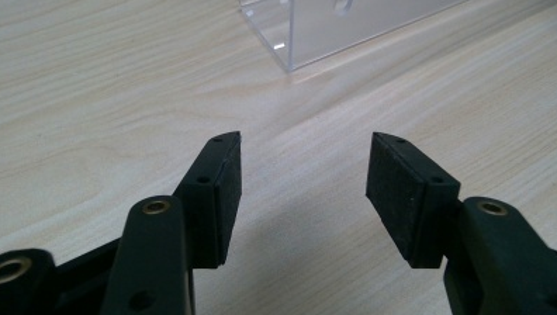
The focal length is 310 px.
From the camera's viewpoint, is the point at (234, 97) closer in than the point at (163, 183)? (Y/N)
N
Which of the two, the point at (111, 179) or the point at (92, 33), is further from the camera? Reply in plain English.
The farther one is the point at (92, 33).
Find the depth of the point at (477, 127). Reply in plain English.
Close to 15.4 centimeters.
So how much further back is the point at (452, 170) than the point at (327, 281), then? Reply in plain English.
Close to 2.3 centimeters.
